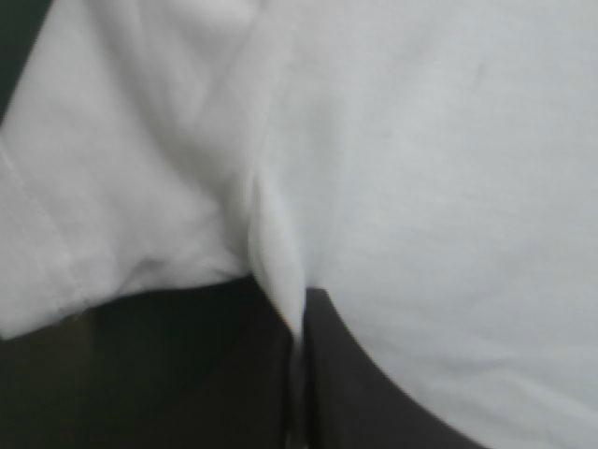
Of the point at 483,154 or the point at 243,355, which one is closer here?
the point at 243,355

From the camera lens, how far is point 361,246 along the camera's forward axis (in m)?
0.122

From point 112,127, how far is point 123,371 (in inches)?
2.53

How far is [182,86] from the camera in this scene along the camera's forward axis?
112mm

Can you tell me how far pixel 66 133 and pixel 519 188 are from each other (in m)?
0.118

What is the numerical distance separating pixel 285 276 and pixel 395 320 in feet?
0.108

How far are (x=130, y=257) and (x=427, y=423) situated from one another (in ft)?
0.262

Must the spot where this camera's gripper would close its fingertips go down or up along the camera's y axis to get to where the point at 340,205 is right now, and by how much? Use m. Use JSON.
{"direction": "up", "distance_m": 0.031}

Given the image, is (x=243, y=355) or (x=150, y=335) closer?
(x=243, y=355)

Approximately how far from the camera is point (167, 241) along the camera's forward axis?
0.377ft

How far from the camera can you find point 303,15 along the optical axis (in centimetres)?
11.6

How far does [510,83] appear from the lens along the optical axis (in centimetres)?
12.5

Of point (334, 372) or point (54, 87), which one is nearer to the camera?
point (334, 372)

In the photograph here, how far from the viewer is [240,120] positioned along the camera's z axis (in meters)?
0.114

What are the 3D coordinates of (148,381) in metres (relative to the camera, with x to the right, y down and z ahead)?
(-0.039, 0.048, 0.124)

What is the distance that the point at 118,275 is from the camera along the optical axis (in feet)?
0.381

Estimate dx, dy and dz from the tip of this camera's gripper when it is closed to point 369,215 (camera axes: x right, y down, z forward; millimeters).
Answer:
(18, -28, 2)

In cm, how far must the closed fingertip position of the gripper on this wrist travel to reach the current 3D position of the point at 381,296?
2.2

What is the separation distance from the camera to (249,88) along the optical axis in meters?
0.114

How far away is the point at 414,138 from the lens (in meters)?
0.123

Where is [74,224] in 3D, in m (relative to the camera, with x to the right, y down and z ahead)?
(-0.054, 0.006, 0.115)

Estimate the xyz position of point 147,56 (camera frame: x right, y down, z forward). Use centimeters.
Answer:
(-3.5, -3.5, 11.2)

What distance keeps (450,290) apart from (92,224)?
94 millimetres

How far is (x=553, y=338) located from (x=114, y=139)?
0.128 metres

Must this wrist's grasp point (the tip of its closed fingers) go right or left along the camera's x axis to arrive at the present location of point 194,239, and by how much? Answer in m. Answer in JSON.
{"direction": "left", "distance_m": 0.027}
